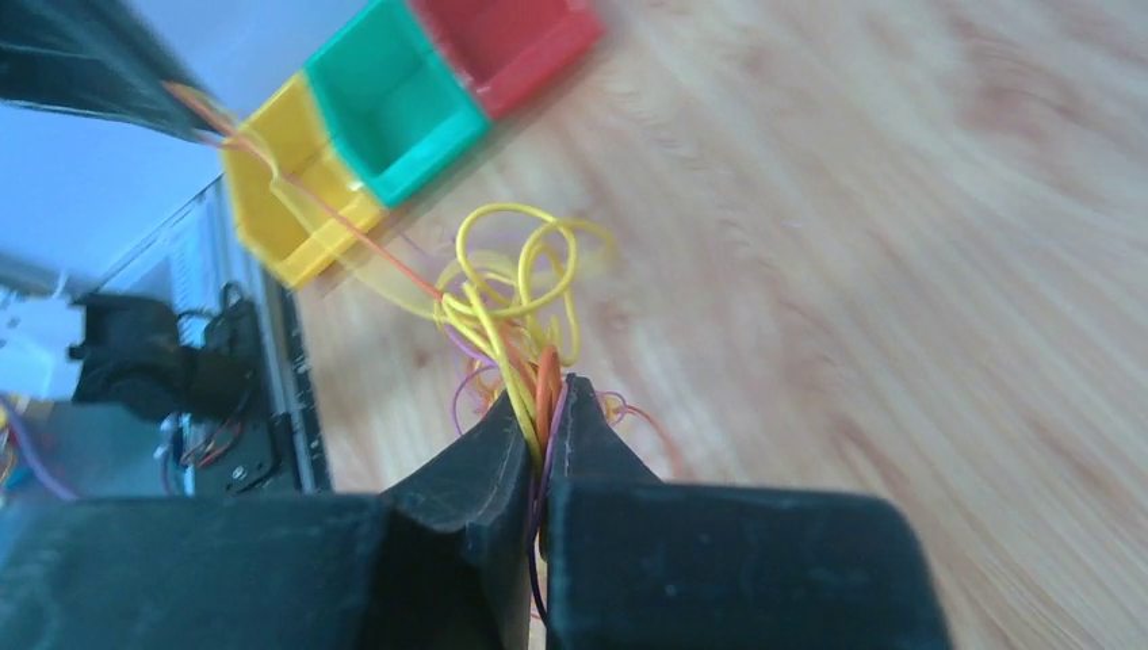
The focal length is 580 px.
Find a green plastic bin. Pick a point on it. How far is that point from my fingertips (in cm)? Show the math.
Where the fingertips would meet: at (544, 392), depth ~ 14.9 cm
Green plastic bin: at (404, 118), depth ~ 59.4 cm
Forward = object depth - fingertip depth = 59.4 - 14.9 = 44.5 cm
Right of the fingertips ~ -16.2 cm
Down from the fingertips ~ -22.6 cm
Total distance = sqrt(forward**2 + right**2 + down**2) = sqrt(44.5**2 + (-16.2)**2 + (-22.6)**2) = 52.5 cm
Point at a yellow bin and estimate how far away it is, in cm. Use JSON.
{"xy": [297, 249], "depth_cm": 52.9}
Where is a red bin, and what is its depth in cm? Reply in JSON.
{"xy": [483, 37], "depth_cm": 57.8}
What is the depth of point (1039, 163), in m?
0.330
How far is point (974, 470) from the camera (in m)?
0.298
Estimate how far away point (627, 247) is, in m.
0.432
